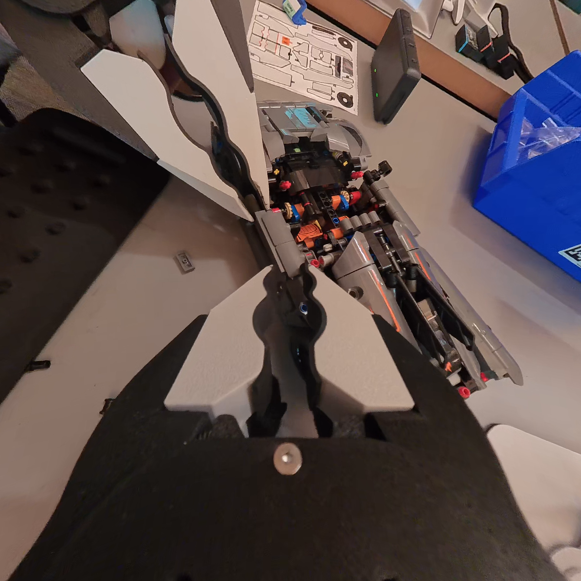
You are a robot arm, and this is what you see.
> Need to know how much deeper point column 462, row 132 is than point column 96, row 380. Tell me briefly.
Point column 462, row 132 is 212mm farther back.
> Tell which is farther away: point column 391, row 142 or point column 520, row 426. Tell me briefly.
Farther: point column 391, row 142
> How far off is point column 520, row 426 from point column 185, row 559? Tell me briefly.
Close to 302mm.
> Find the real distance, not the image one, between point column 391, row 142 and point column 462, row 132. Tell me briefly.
They're about 148mm apart.
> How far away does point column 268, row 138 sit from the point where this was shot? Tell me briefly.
Somewhere near 178mm.
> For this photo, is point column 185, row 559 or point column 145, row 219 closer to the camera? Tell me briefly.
Point column 185, row 559.
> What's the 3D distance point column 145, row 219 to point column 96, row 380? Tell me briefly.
I'd say 118mm.
